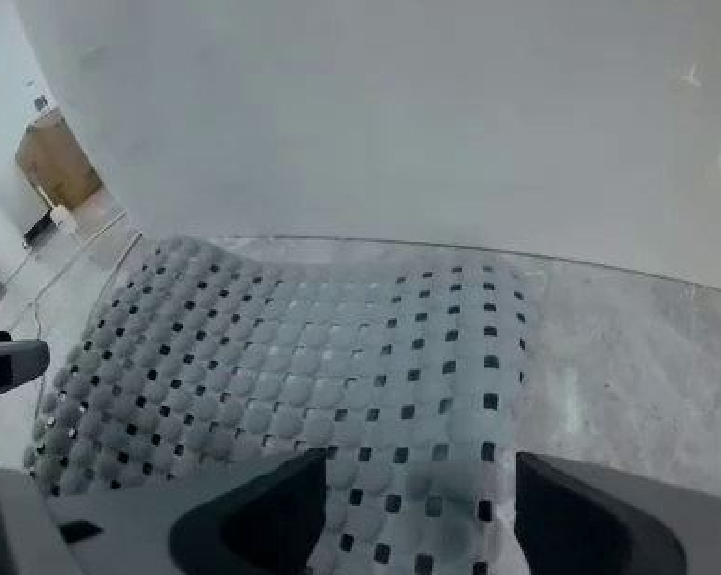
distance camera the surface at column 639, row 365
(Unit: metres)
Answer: Somewhere near 0.141 metres.
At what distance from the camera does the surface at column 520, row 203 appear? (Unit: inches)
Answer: 8.9 inches.
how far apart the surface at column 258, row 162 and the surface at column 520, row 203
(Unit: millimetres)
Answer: Around 276 millimetres, point to point.
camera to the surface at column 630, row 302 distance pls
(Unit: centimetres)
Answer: I'd estimate 17.7 centimetres.
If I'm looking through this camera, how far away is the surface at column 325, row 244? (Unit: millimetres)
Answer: Close to 353 millimetres.
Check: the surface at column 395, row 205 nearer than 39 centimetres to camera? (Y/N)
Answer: Y.
